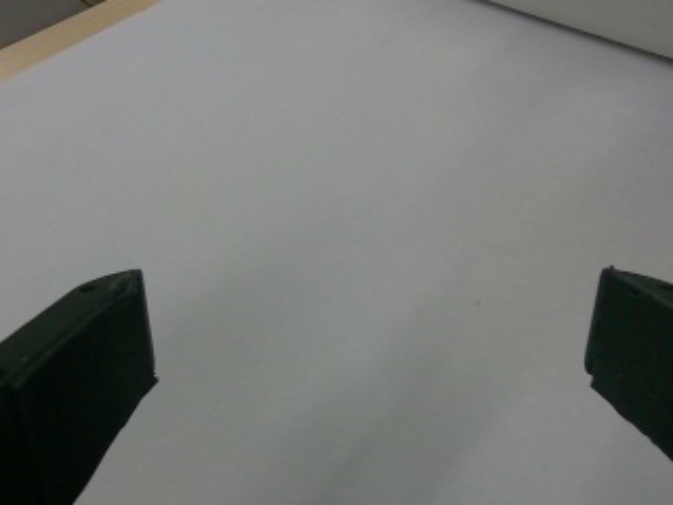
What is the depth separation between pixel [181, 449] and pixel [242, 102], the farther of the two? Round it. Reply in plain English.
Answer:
Roughly 0.12m.
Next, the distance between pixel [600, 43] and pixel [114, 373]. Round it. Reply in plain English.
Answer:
Roughly 0.35m.
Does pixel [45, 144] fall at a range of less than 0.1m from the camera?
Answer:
No
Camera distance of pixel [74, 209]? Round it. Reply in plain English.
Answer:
About 0.25m.
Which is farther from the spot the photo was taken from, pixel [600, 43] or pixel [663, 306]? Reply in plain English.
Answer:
My answer is pixel [600, 43].
